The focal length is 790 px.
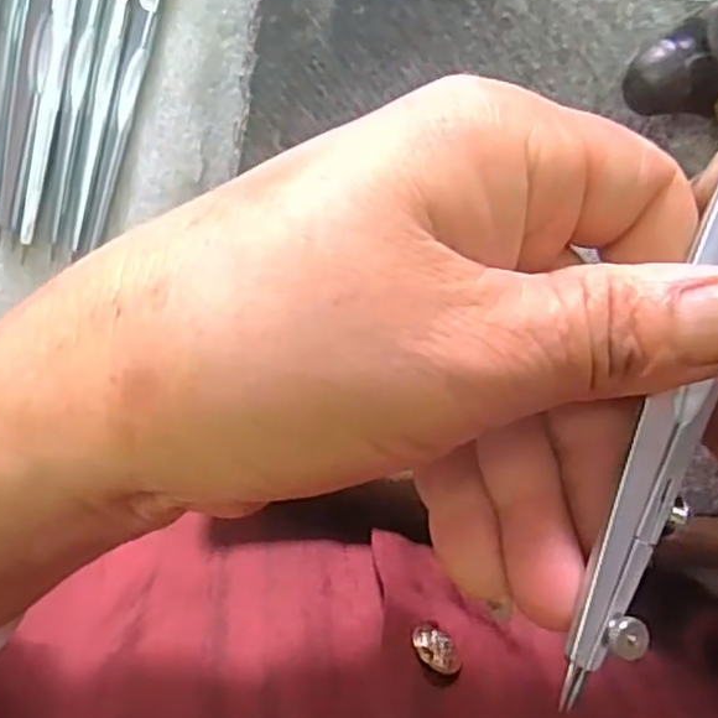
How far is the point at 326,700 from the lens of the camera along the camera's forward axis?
187 mm

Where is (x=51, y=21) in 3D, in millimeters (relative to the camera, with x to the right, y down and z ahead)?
(-99, -109, 261)

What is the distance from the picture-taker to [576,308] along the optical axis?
0.12 m

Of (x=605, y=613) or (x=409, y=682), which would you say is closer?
(x=605, y=613)

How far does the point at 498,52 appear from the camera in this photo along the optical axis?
0.22 m

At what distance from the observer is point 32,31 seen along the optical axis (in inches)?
10.27

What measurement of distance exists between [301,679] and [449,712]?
0.04 metres

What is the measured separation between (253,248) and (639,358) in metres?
0.06

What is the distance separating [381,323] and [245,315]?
1.9cm

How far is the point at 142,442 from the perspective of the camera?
0.11m

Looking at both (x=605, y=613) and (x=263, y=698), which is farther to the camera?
(x=263, y=698)

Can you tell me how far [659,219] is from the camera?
0.463 feet

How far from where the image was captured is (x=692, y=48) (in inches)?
8.15

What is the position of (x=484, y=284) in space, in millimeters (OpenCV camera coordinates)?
(19, -11, 117)

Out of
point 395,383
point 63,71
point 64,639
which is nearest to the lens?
point 395,383

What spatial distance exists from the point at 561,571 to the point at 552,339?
0.139 ft

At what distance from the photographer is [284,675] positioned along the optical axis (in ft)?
0.64

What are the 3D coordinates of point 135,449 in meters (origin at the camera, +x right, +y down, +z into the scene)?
(-0.031, 0.013, 0.109)

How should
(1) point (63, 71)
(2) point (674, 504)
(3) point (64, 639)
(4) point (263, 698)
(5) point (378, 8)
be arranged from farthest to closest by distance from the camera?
(1) point (63, 71), (3) point (64, 639), (5) point (378, 8), (4) point (263, 698), (2) point (674, 504)

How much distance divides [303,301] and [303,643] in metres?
0.13

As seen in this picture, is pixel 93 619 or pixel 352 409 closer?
pixel 352 409

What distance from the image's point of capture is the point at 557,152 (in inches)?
4.89
